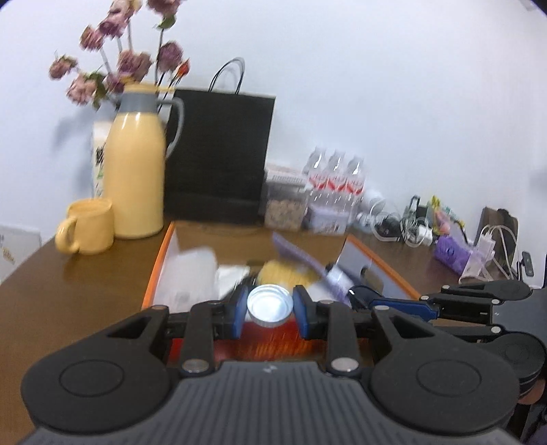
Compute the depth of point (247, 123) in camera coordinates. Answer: 56.6 cm
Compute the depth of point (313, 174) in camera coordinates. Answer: 70.7 cm
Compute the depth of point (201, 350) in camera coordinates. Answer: 6.8 cm
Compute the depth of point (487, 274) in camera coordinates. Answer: 54.1 cm
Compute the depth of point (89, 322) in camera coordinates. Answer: 24.2 cm
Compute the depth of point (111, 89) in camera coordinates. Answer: 45.1 cm
